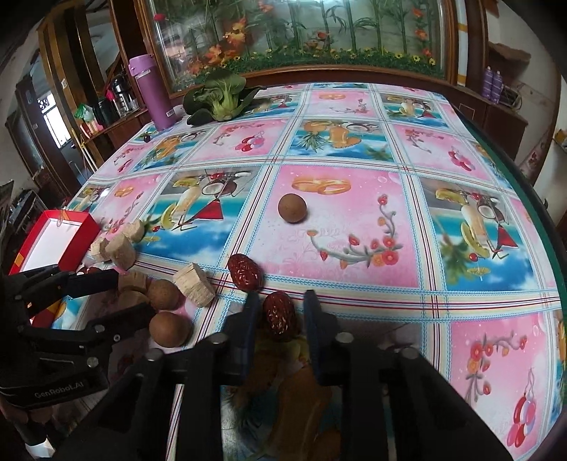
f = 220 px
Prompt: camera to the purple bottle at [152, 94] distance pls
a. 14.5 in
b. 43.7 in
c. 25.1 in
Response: a

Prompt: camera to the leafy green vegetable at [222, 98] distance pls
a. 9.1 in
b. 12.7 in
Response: b

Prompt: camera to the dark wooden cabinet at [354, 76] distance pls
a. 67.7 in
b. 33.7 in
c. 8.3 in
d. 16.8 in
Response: b

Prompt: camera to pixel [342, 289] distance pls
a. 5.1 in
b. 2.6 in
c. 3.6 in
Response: a

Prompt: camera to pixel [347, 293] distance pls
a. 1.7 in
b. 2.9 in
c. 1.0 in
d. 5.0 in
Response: d

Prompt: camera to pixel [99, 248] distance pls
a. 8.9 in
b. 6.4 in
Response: b

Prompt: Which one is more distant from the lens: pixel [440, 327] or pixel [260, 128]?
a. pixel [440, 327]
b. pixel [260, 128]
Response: b

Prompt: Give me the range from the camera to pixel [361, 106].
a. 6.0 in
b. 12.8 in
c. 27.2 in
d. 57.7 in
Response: b

